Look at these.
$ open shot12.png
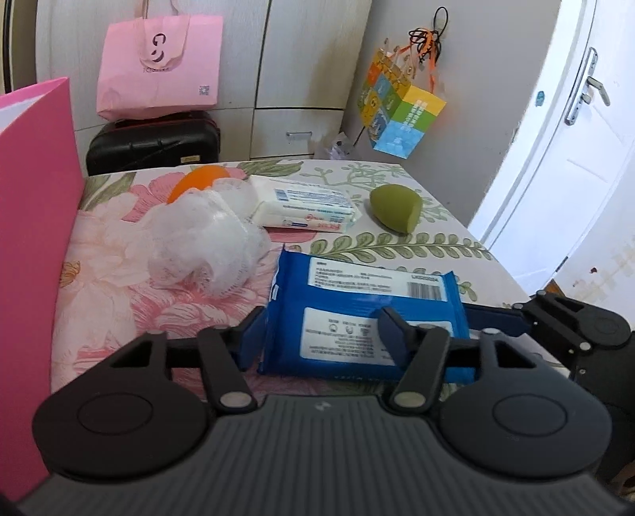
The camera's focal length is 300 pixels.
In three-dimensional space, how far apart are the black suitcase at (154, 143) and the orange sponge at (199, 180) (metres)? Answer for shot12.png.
~0.523 m
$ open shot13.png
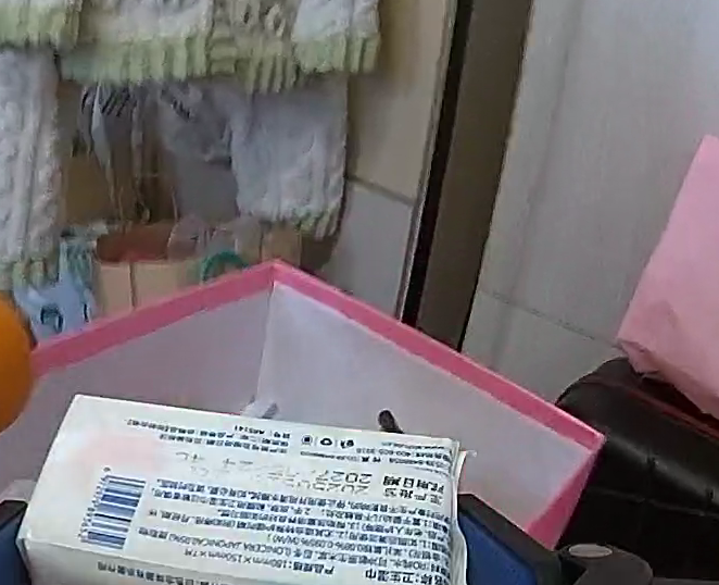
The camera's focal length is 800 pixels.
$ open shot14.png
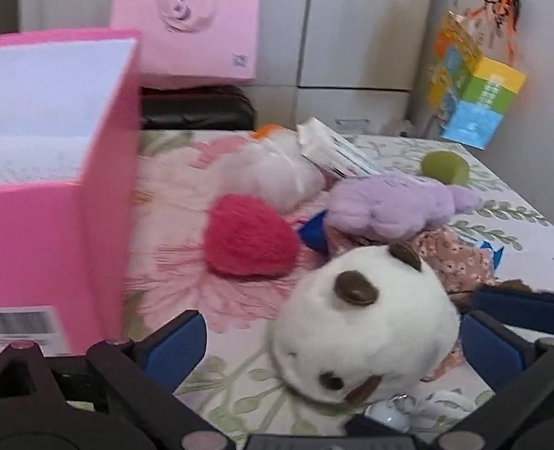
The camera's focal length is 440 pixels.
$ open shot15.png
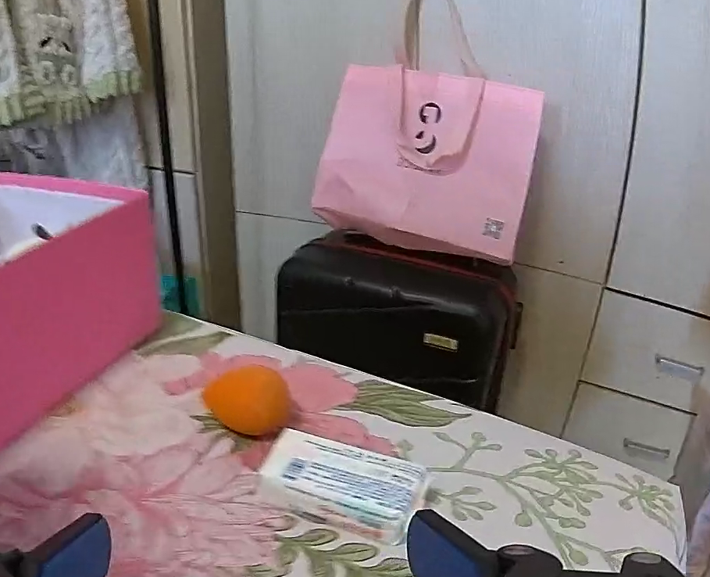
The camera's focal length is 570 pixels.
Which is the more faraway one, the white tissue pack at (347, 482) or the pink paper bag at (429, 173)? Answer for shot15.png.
Probably the pink paper bag.
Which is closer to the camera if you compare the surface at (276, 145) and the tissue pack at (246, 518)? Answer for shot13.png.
The tissue pack at (246, 518) is nearer.
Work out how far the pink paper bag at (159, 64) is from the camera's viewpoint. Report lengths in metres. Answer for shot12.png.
Around 0.537 m.
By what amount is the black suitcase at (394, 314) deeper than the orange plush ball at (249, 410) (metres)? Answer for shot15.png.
Close to 0.514 m.
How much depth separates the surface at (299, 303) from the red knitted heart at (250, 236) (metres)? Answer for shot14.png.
Just about 0.074 m.
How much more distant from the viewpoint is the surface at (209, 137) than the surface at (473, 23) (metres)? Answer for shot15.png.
by 0.423 m
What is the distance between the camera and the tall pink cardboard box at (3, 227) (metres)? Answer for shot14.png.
Roughly 0.133 m from the viewpoint.
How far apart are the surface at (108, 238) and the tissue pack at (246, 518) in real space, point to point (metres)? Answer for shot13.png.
Around 1.190 m, point to point.
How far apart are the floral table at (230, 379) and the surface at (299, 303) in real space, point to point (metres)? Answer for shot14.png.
Roughly 0.059 m.
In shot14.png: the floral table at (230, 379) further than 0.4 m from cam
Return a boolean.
false
